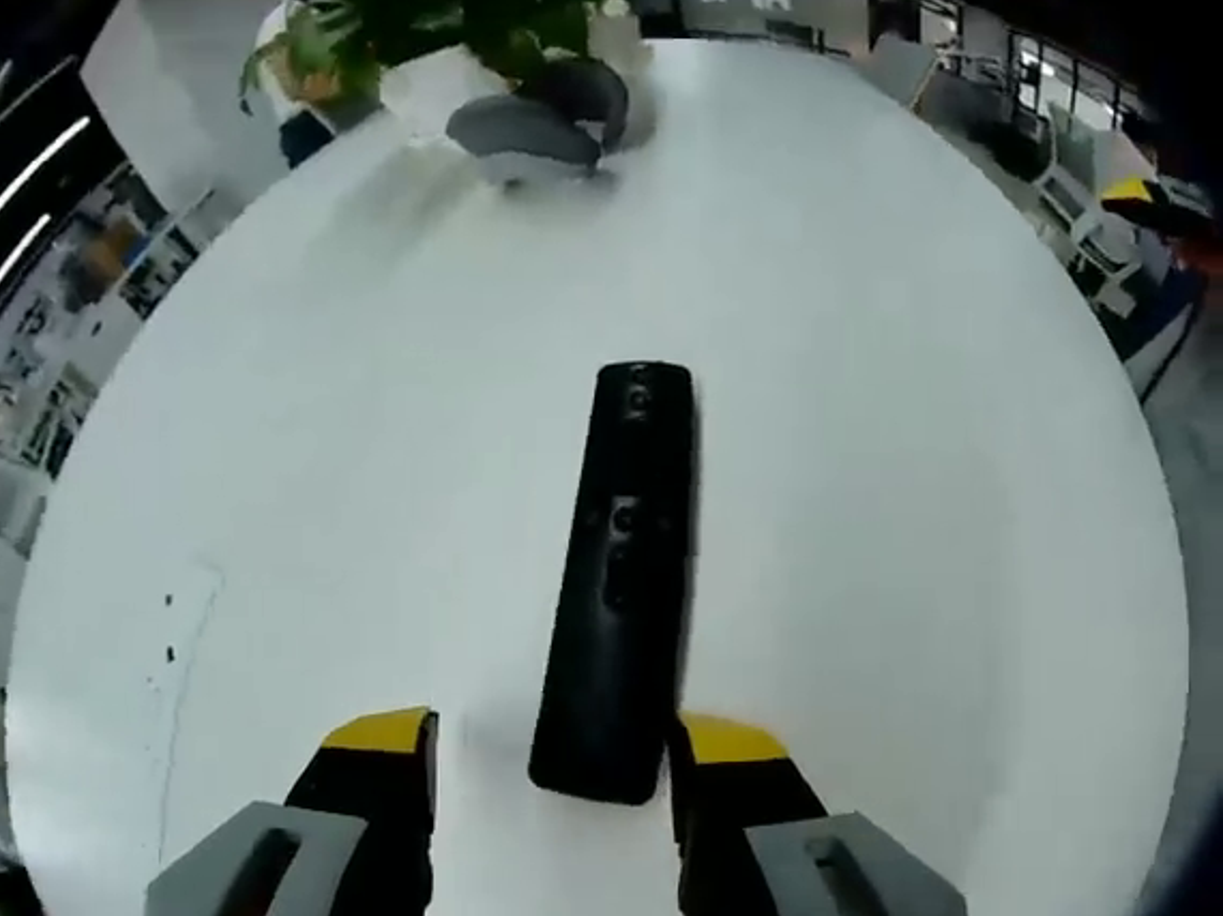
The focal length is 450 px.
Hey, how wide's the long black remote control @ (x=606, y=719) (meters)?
Approx. 0.039 meters.

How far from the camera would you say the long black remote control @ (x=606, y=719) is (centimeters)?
Approx. 11.8 centimeters.

